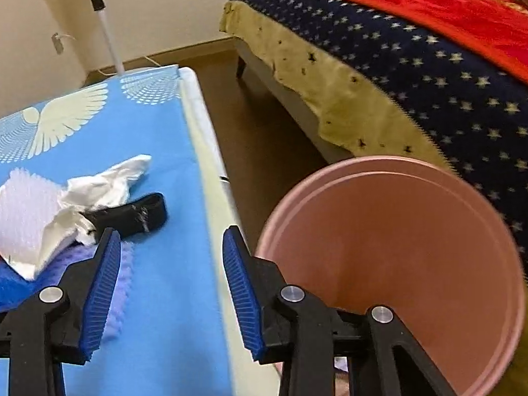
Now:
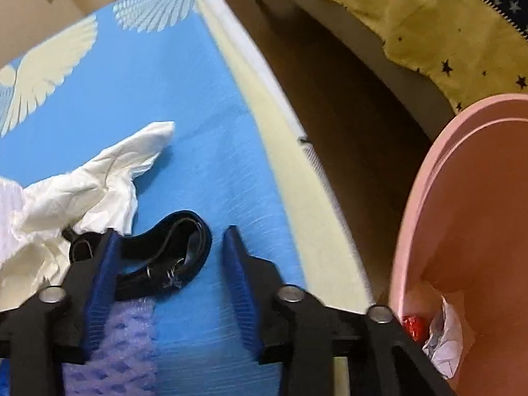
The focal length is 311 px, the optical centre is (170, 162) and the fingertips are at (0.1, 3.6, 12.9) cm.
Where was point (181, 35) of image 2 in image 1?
[166, 111]
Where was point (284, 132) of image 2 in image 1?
[214, 174]
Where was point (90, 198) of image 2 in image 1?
[103, 189]
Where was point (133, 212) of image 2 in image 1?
[125, 198]
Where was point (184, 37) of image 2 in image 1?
[167, 112]
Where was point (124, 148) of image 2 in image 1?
[124, 166]
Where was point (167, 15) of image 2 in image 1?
[159, 95]
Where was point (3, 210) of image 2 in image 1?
[53, 192]
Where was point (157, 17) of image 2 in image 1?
[152, 94]
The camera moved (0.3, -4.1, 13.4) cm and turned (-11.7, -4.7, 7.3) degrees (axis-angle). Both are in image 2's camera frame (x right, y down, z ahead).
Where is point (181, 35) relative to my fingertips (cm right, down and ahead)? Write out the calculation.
Match in image 1: (166, 111)
Lens distortion: small
Corrected for the turn = (166, 111) rotated by (11.7, 4.7, -7.3) degrees = (181, 42)
Parallax in y = 42 − 35 = 7 px, too small to triangulate
Estimated depth ≈ 24.1 cm
Right of the camera ≈ 0.9 cm
Down from the camera ≈ -10.4 cm
Offset = (right, down, depth) − fingertips = (0.9, -10.4, 24.1) − (0.1, 3.6, 12.9) = (0.8, -14.0, 11.2) cm
Between the fingers? no
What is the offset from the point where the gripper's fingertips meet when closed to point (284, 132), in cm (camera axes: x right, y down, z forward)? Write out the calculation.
Match in image 1: (214, 174)
Lens distortion: too large to triangulate
Estimated depth ≈ 15.1 cm
Right of the camera ≈ 5.8 cm
Down from the camera ≈ -1.5 cm
Offset = (right, down, depth) − fingertips = (5.8, -1.5, 15.1) − (0.1, 3.6, 12.9) = (5.7, -5.1, 2.2) cm
Between the fingers? no
